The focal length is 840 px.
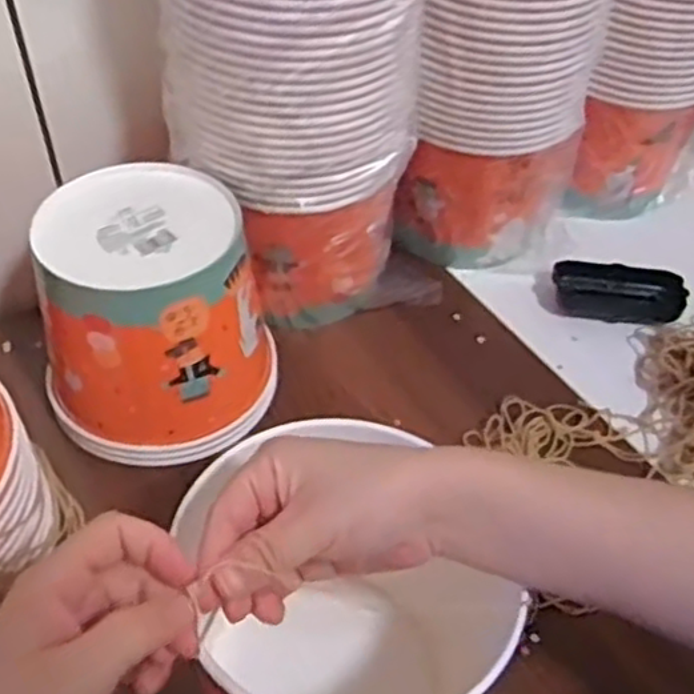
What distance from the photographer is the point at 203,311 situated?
52.1 cm

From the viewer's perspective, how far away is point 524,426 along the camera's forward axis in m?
0.614

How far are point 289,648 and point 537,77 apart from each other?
0.426m

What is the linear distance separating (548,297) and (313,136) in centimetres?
28.6

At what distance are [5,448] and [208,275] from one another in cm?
15.3

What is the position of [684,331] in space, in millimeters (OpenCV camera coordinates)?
(270, -13, 659)

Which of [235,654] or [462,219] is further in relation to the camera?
[462,219]

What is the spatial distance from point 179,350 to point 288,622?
0.179 meters

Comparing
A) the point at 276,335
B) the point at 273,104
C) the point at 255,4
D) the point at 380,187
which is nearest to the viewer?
the point at 255,4

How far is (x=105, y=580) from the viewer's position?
334 mm

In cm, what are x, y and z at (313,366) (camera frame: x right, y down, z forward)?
(-2.7, 1.6, 67.3)

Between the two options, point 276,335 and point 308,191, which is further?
point 276,335

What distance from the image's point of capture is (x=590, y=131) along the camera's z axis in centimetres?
72.9

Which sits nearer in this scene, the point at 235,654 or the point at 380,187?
the point at 235,654

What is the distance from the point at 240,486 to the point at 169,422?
0.753 feet

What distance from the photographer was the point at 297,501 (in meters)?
0.346

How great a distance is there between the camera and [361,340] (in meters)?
0.698

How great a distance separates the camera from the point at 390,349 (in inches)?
27.39

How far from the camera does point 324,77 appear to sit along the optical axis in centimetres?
50.2

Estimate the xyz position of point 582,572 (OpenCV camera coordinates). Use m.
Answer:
(0.102, 0.098, 0.359)

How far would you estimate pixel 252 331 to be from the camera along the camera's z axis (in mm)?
580

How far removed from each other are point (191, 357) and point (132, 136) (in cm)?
20.8

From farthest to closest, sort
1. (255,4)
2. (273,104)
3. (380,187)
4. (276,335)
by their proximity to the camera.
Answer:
(276,335)
(380,187)
(273,104)
(255,4)
